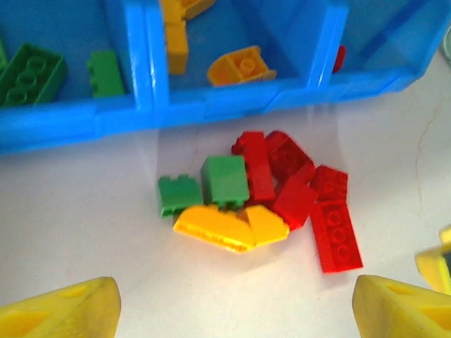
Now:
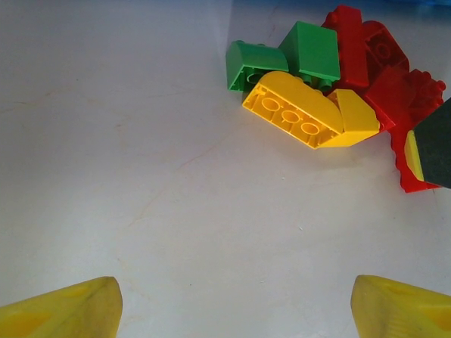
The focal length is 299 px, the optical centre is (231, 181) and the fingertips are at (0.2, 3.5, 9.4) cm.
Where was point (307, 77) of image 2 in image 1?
[221, 202]
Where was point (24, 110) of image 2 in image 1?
out of view
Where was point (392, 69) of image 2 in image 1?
[295, 177]
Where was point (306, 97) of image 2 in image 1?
[219, 224]
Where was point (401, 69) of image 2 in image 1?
[306, 170]
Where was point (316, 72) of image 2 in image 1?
[228, 198]
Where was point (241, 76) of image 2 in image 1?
[166, 211]
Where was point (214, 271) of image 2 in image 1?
out of view
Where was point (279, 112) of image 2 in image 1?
[203, 234]
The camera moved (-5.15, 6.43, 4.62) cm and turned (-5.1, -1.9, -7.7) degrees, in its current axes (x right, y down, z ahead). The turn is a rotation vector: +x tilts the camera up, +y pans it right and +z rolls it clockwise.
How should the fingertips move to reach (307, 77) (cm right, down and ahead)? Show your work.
Same point in image 1: (221, 202)
Lens distortion: small
Without the rotation = (221, 202) rotated by (5.1, 1.9, 7.7) degrees = (230, 175)
Parallax in y = 175 - 77 = 98 px
Pixels from centre = 175 - 181 = -6 px
Depth = (focal length · move down - pixels from centre · move ahead) / parallax = (299 · 6.43 - (-6) · 4.62) / 98 = (1922.57 - (-27.72)) / 98 = 1950.29 / 98 = 19.9 cm
Right of the camera = (x - centre x) · depth / focal length = (307 - 231) · 19.9 / 299 = 5.1 cm
Down from the camera = (y - centre y) · depth / focal length = (77 - 181) · 19.9 / 299 = -6.9 cm
Offset = (right, down, depth) - fingertips = (5.1, -6.9, 19.9) - (0.2, 3.5, 9.4) = (4.9, -10.4, 10.5) cm
Between the fingers? no
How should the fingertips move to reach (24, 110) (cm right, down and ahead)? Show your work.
Same point in image 1: out of view, so can't triangulate
Depth ≈ 16.6 cm
Right of the camera ≈ -11.7 cm
Down from the camera ≈ -4.0 cm
Offset = (right, down, depth) - fingertips = (-11.7, -4.0, 16.6) - (0.2, 3.5, 9.4) = (-11.9, -7.5, 7.2) cm
Between the fingers? no
